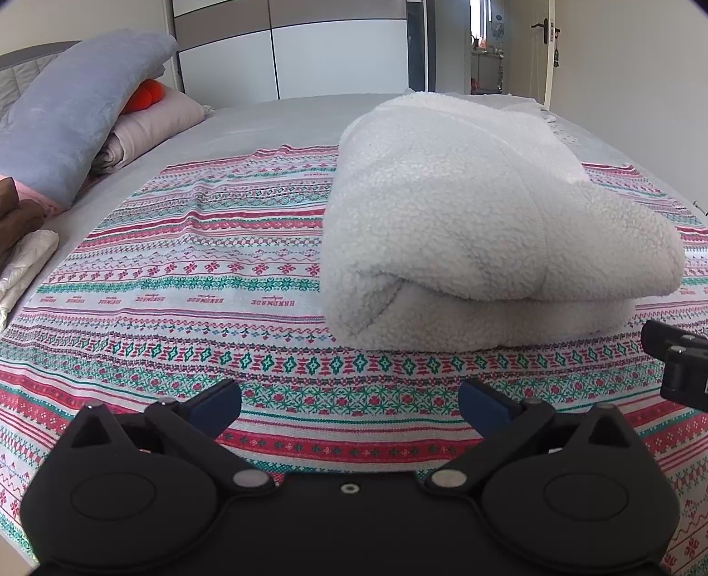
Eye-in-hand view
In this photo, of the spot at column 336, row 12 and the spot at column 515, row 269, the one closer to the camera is the spot at column 515, row 269.
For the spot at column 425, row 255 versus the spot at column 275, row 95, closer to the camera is the spot at column 425, row 255.
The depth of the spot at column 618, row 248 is 16.7 centimetres.
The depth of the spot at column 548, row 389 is 20.1 centimetres.
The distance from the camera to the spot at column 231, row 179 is 54.1 centimetres.
